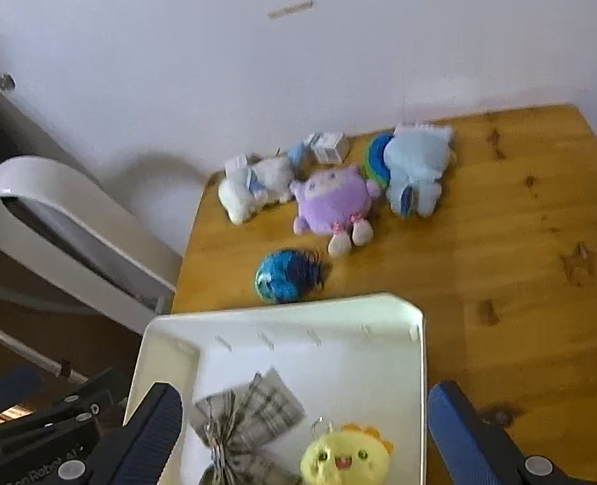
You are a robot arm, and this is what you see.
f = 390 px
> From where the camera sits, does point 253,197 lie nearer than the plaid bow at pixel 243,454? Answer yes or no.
No
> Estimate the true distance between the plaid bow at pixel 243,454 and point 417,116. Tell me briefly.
Best guess: 53.5 centimetres.
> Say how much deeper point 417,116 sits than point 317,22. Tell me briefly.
It's 10.8 centimetres deeper.
